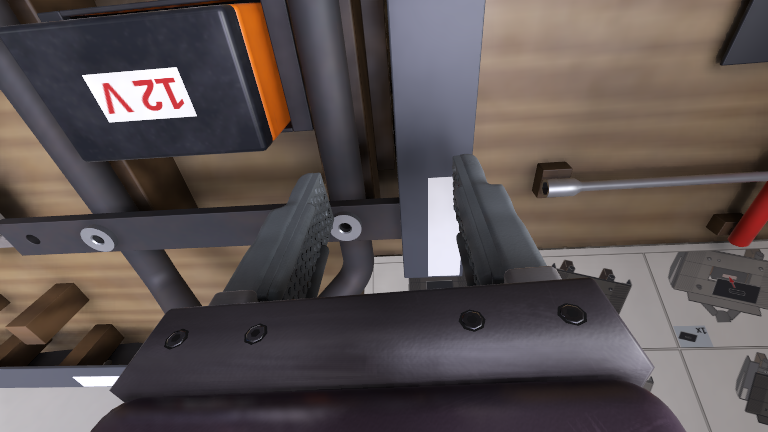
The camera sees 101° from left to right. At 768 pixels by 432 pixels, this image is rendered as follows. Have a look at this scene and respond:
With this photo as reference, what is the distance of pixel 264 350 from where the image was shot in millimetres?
61

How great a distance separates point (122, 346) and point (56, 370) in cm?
6.8

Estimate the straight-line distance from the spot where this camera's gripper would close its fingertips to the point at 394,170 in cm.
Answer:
13.2

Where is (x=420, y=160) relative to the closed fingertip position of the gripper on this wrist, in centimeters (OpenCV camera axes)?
(1.9, -1.9, 3.0)

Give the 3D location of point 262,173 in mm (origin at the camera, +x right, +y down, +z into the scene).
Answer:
(-111, -39, 288)

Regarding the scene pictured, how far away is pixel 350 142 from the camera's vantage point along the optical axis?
19.6cm

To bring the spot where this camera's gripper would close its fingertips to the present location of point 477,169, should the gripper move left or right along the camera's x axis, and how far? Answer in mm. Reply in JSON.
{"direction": "right", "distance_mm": 35}

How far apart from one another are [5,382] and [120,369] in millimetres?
171

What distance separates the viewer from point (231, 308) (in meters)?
0.07

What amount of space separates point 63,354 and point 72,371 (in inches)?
3.70

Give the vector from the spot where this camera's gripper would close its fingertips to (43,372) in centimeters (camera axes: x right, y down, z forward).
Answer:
(-40.9, 19.9, 22.5)

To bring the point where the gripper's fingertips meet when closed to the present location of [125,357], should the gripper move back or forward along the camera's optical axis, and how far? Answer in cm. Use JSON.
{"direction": "forward", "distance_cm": 26.9}

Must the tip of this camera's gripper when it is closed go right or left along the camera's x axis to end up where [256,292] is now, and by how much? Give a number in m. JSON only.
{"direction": "left", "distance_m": 0.038}

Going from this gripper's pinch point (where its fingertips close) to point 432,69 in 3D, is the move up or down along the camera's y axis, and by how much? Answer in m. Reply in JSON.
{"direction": "up", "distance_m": 0.059}

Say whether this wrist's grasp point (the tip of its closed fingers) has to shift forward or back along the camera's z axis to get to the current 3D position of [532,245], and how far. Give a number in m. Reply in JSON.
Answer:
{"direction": "back", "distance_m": 0.066}

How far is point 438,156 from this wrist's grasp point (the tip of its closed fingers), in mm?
46

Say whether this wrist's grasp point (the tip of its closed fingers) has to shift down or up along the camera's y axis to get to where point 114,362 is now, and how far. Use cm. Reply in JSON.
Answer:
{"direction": "down", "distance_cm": 20.6}

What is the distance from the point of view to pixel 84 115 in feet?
0.56

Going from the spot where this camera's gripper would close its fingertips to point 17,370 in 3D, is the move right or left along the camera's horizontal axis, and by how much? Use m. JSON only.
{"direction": "left", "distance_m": 0.439}

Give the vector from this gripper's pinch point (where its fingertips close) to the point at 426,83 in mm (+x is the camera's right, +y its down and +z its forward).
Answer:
(19, -54, 6)
